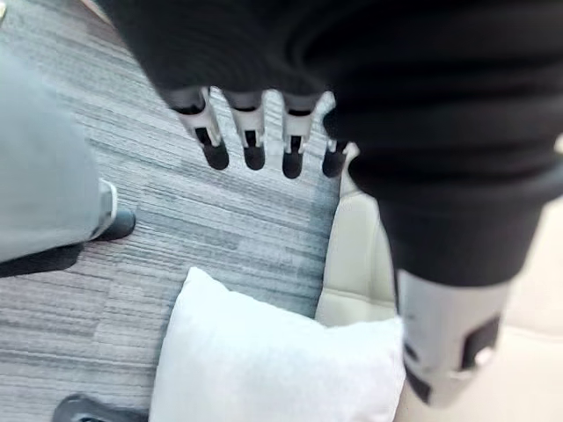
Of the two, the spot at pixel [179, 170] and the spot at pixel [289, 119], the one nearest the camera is the spot at pixel [289, 119].
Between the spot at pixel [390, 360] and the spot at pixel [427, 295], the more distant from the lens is the spot at pixel [390, 360].
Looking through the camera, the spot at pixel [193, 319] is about 41.3 cm away.
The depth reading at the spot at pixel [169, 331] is 43.3 cm.
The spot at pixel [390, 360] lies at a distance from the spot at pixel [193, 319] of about 28.6 cm.
